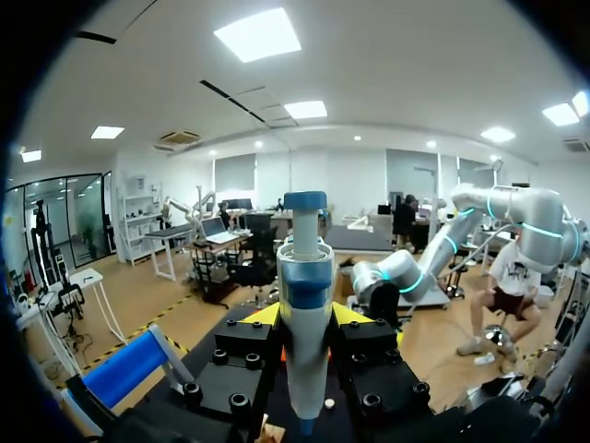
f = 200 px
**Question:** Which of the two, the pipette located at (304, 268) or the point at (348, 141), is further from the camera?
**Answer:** the point at (348, 141)

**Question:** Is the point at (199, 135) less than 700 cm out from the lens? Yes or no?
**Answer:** yes

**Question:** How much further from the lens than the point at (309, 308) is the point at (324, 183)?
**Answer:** 498 cm

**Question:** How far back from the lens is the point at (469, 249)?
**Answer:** 173 cm

